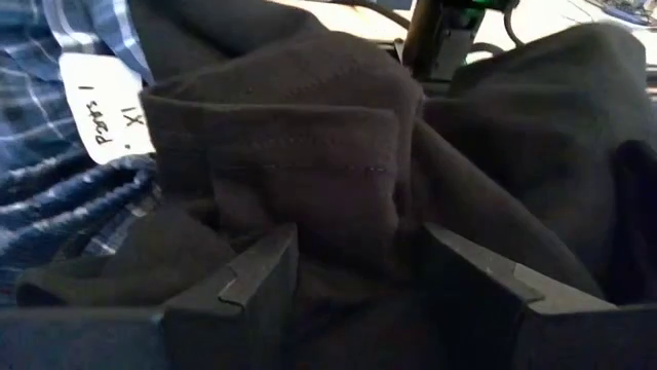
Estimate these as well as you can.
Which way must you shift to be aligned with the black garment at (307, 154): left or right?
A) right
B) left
B
